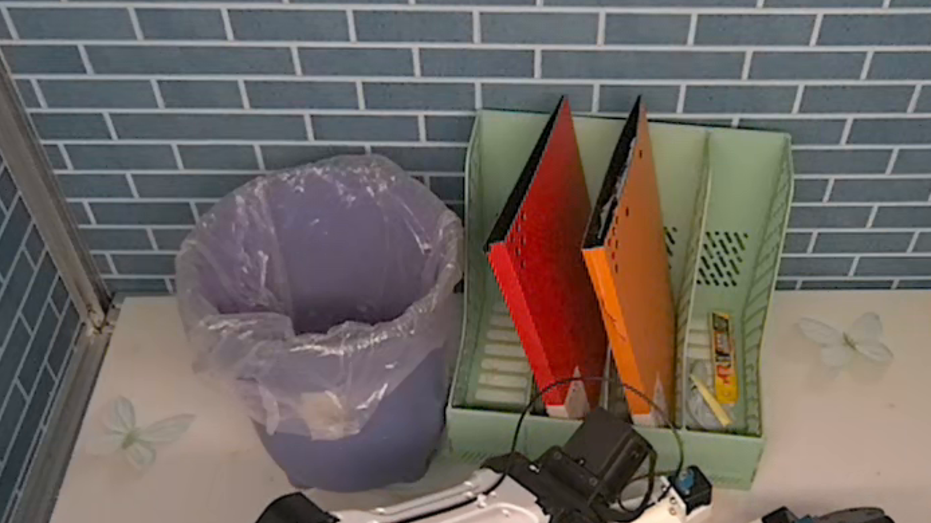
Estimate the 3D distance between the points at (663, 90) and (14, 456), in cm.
80.8
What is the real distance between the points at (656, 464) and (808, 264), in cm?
52.0
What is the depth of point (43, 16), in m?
0.978
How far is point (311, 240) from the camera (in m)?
0.993
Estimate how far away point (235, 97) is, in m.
1.049
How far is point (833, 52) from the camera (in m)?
1.007
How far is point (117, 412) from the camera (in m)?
1.122
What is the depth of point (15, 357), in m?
1.095
